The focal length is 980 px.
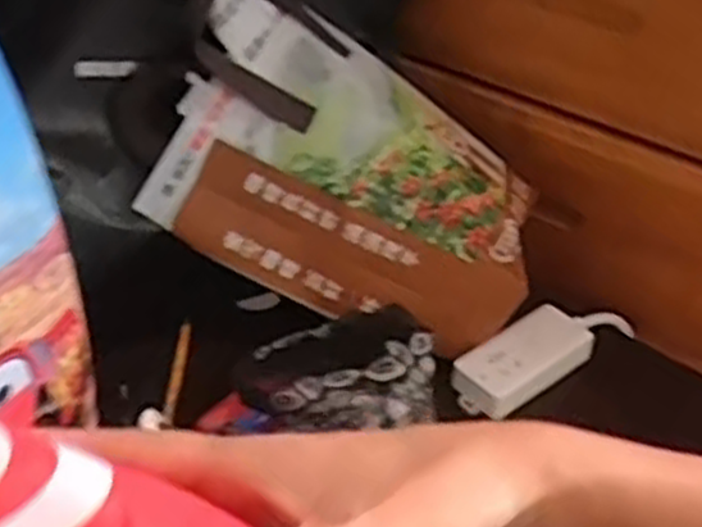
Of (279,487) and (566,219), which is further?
(566,219)

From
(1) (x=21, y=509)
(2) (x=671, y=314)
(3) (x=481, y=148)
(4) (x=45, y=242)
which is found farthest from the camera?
(2) (x=671, y=314)

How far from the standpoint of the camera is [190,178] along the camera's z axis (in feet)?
2.65

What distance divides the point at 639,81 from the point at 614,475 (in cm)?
66.3

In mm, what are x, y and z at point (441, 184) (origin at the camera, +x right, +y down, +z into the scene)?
(74, -65, 814)

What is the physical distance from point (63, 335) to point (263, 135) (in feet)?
0.91

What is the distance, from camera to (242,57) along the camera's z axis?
80.9cm

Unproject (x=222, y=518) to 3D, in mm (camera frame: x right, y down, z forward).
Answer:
(-34, 68, 259)

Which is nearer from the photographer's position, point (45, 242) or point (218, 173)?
point (45, 242)

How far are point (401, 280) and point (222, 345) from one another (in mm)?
182

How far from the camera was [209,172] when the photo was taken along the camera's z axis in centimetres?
80.7

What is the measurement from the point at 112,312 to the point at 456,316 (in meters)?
0.30

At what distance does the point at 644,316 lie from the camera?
1.01m

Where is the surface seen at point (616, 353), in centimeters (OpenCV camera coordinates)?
(23.6, 8.0, 88.1)

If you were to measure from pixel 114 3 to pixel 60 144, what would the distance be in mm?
120

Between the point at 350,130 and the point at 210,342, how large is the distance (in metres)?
0.23

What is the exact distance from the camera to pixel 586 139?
3.094 ft

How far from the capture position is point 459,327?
839 mm

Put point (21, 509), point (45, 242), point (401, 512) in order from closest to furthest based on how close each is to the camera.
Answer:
1. point (21, 509)
2. point (401, 512)
3. point (45, 242)

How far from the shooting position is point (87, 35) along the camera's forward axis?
771 mm

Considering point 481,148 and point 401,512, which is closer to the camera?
point 401,512

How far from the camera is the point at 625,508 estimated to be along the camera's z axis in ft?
0.95

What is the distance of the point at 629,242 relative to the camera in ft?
3.19
